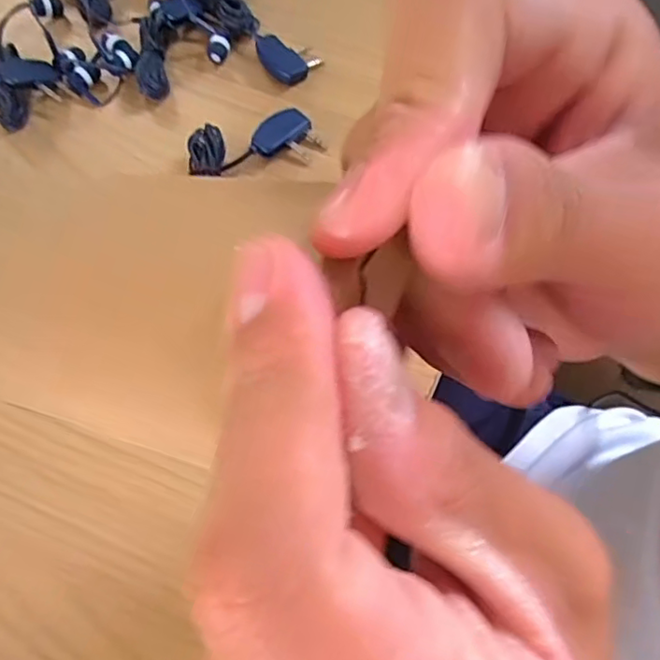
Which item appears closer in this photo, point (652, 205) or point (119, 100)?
point (652, 205)

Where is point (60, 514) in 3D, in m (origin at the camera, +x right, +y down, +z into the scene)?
(-0.116, 0.080, 0.263)

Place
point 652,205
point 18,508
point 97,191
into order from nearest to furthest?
1. point 652,205
2. point 18,508
3. point 97,191

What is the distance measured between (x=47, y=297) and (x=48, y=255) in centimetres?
2.5

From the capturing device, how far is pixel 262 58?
0.361 metres

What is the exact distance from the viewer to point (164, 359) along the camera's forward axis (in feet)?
0.972

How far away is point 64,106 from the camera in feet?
1.168

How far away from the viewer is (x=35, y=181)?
1.113 feet

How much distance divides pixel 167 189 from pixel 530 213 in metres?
0.276

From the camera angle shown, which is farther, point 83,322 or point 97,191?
point 97,191

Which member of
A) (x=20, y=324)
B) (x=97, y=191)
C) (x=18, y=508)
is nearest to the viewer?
(x=18, y=508)

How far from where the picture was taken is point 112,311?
307 mm

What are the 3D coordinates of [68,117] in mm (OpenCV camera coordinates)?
(-148, -121, 354)

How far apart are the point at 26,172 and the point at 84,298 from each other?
0.088m

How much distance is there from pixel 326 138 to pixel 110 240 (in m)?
0.129

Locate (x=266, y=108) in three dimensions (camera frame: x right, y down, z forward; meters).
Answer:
(-0.035, -0.127, 0.349)

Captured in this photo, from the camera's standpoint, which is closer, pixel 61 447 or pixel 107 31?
pixel 61 447

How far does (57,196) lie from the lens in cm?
33.5

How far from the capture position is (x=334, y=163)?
332mm

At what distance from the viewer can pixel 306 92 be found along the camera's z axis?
353 mm

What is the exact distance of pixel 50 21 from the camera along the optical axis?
38.5 centimetres

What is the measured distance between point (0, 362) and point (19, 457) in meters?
0.049

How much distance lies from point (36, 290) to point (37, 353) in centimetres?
3.6
